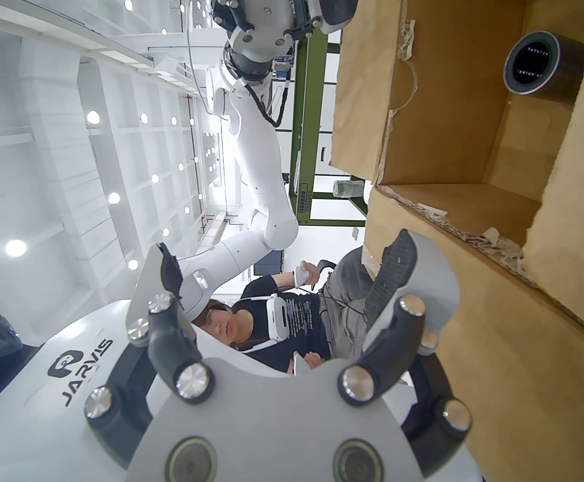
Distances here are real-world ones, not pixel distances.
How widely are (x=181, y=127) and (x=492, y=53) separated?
7.285 meters

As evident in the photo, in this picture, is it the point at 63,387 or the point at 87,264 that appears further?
the point at 87,264

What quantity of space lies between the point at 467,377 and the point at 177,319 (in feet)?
0.627

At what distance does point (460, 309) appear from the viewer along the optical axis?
0.482ft

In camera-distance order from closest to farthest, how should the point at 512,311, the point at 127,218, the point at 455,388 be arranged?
the point at 512,311 < the point at 455,388 < the point at 127,218

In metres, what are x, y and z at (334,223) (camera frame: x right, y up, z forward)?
(0.197, 0.037, 0.833)

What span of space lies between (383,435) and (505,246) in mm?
147

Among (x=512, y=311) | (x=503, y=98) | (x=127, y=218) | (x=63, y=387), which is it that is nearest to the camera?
(x=512, y=311)

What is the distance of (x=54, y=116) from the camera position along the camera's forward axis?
3067mm

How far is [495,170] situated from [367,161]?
6.36 inches

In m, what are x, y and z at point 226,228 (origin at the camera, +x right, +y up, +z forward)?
(-1.826, 0.169, 7.079)

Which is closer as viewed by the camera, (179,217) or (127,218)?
(127,218)

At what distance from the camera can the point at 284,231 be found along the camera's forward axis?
1.699ft

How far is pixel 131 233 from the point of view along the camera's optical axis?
181.21 inches

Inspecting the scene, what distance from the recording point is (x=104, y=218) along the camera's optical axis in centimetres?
409.4

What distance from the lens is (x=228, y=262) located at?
500mm

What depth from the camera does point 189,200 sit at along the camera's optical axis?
6703 mm

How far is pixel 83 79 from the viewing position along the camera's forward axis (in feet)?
11.383

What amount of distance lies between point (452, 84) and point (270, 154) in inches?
11.28

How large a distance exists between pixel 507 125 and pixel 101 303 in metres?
5.646

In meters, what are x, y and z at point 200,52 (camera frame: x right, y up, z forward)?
(-1.856, 4.142, 4.730)

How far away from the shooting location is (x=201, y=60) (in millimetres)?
4815

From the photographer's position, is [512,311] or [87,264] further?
[87,264]
